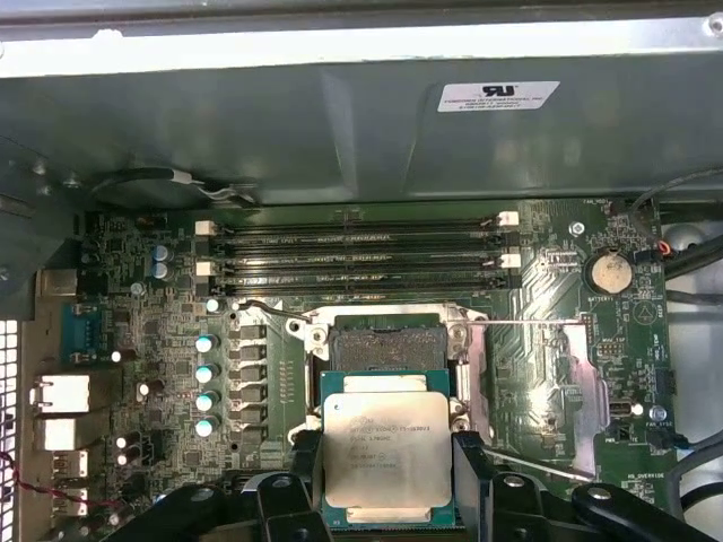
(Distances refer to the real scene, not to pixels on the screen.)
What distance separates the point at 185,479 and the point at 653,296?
0.26 metres

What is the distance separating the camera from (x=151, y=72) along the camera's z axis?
87mm

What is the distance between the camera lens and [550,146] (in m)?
0.16

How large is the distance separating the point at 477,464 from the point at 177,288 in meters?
0.17

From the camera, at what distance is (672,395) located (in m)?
0.22

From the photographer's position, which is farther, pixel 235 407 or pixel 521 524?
pixel 235 407

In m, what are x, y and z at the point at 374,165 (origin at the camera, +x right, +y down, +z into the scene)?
(0.006, -0.044, 0.180)

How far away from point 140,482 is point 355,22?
233 mm

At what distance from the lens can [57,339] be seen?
0.21m

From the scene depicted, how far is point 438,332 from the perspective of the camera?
22.4 centimetres

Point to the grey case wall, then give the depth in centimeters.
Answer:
(284, 125), 14.1 centimeters

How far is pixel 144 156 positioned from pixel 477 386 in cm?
17.4

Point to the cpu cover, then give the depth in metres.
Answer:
(476, 348), 0.216 metres

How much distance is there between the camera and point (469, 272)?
0.23 metres

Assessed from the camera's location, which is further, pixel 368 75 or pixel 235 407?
pixel 235 407

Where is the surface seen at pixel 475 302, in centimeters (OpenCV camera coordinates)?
(5.9, 1.3, 22.9)

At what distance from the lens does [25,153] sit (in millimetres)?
154

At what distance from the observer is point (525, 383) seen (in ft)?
0.74

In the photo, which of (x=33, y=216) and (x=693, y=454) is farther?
(x=693, y=454)
